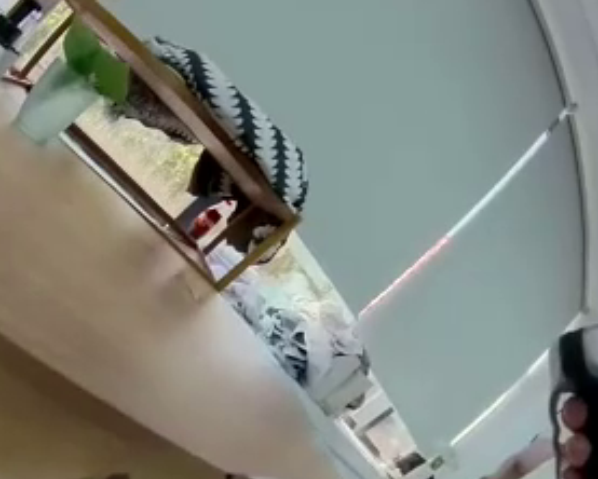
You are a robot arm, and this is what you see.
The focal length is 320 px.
[request] What's the camera depth reading for the point at 9,298? In centimetres, please. Digits only.
[reply] 10.3
[request] Estimate depth: the point at 48,238. In centimetres, please. Digits only.
[reply] 17.9
[request] Which is closer: the point at 145,178, the striped cloth at 247,126?
[reply] striped cloth at 247,126
[request] Which of the point at 100,221 and the point at 404,262 is at the greater distance from the camera?
[reply] point at 404,262
[request] Find the depth of the point at 350,365. In centimetres, please. Digits only.
[reply] 134.6
[request] Please estimate how far the point at 100,221 lies from the striped cloth at 247,126. In centimetres, please. Digits only.
[reply] 32.6
[request] depth of the point at 74,106
In centimetres, please. Digits only.
[reply] 35.4
